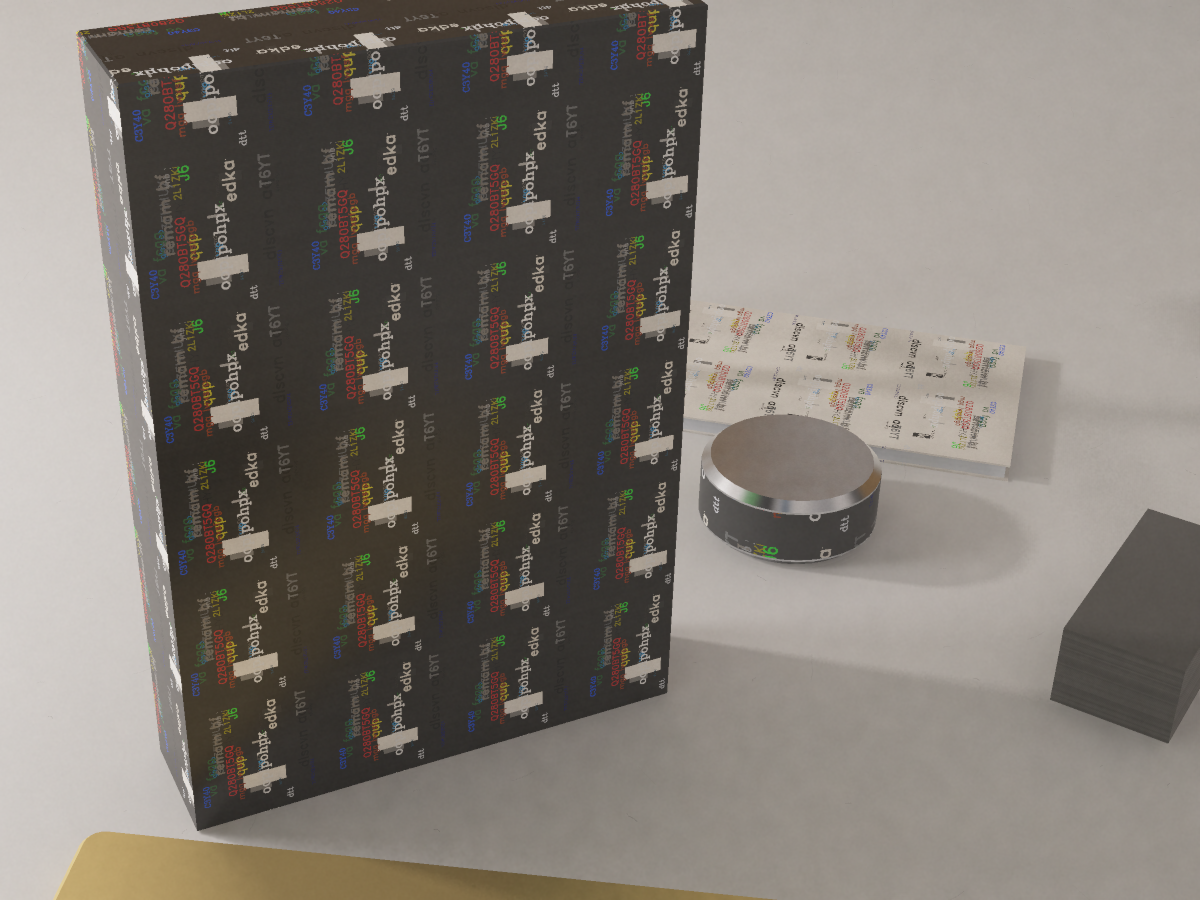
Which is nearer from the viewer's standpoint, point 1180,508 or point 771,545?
point 771,545

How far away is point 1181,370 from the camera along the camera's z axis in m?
1.07

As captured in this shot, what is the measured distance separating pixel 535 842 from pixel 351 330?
8.44 inches

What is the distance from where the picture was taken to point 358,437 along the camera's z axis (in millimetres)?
684

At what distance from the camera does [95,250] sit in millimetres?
1159

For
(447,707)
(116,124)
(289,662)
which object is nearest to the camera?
(116,124)

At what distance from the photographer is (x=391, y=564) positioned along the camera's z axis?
2.357 ft

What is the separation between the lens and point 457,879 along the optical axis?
2.316 feet

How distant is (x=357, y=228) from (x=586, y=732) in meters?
0.25

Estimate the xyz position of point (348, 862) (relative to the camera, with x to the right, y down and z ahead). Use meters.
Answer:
(-0.092, 0.151, 0.712)

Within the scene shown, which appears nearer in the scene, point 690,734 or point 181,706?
point 181,706

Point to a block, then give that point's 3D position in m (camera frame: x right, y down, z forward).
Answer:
(1138, 633), at (0.222, 0.076, 0.801)

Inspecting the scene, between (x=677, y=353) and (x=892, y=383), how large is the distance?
0.33 m

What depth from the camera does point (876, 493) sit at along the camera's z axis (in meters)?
0.91

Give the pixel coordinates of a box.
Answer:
(396, 371)

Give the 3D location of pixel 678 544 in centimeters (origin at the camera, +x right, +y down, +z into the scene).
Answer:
(3.7, 4.4, 91.4)

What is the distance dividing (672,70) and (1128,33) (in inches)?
38.37

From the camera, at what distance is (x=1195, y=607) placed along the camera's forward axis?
2.683 feet

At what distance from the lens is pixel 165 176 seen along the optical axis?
1.980 ft
